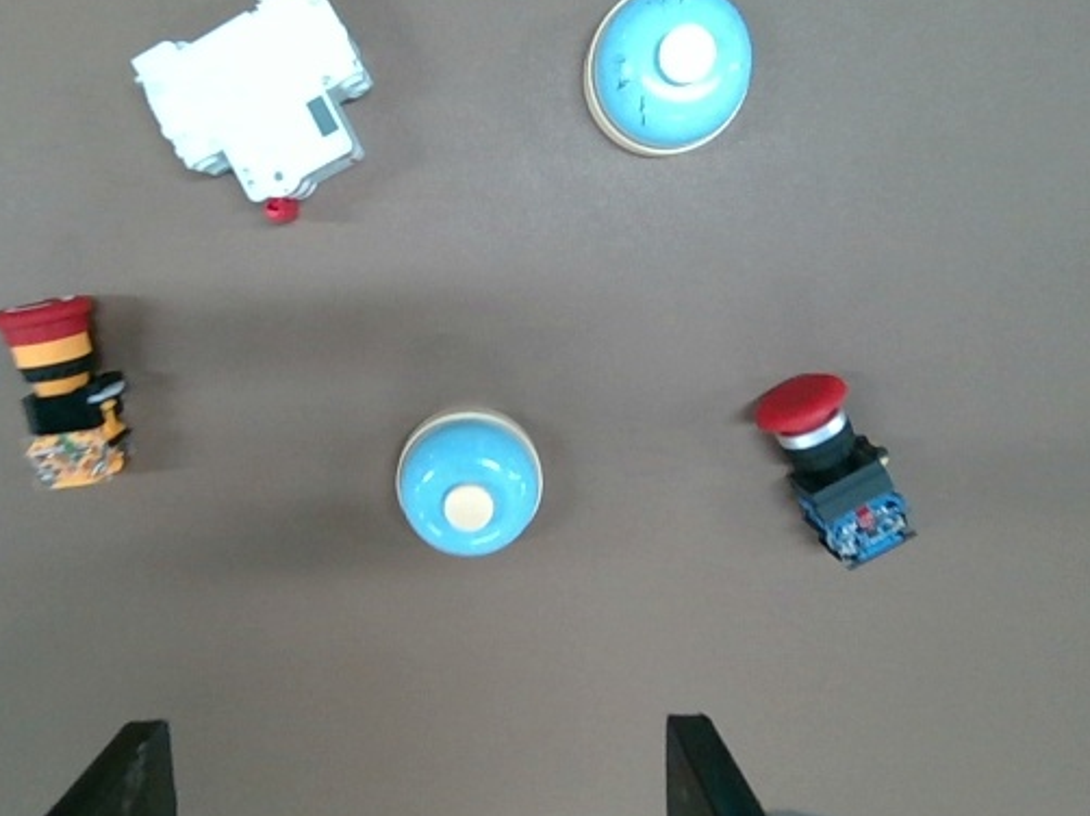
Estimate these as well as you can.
Width of the red-capped push button at column 804, row 402 please. Roughly is fine. Tell me briefly. Answer: roughly 36 mm
How far from the camera would you say the red-capped push button at column 804, row 402 is? Roughly is fine. Tell me briefly. Answer: Looks like 340 mm.
